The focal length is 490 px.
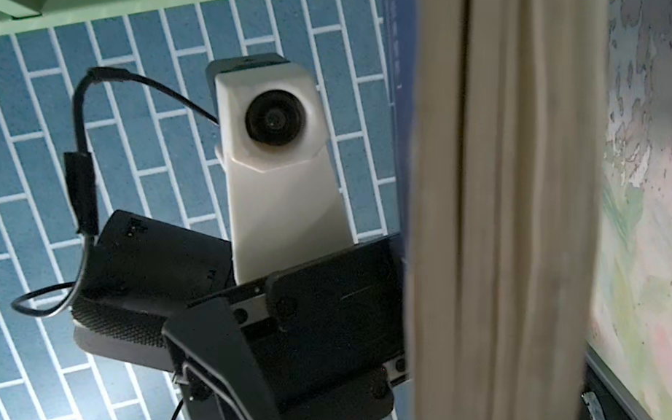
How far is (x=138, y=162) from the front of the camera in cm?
69.2

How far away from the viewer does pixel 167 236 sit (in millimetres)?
259

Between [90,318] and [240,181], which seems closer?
[240,181]

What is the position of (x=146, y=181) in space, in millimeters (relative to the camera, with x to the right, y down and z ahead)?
(-222, -33, 696)

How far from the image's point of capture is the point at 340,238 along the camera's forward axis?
210mm

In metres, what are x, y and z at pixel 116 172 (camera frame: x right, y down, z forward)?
(-0.254, -0.042, 0.697)

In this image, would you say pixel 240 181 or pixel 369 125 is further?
pixel 369 125

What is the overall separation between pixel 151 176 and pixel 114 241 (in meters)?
0.466

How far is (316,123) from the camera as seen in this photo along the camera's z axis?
179 mm

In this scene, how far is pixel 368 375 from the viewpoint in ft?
0.625

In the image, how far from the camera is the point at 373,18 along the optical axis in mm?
625

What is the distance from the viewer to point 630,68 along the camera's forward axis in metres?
0.239

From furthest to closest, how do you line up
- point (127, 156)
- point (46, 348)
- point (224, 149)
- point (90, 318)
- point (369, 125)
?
point (46, 348)
point (127, 156)
point (369, 125)
point (90, 318)
point (224, 149)

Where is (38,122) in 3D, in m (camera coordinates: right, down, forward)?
(-0.333, -0.096, 0.693)

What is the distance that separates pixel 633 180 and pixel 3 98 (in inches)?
27.65

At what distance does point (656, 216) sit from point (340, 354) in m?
0.185

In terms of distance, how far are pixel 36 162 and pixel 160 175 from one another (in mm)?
137

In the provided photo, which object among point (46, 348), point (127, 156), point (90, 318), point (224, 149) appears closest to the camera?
point (224, 149)

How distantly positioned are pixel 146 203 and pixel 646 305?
0.603 meters

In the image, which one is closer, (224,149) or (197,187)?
(224,149)

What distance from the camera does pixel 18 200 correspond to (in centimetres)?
71.4

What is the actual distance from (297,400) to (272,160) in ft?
0.263

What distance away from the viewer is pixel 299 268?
18.1cm
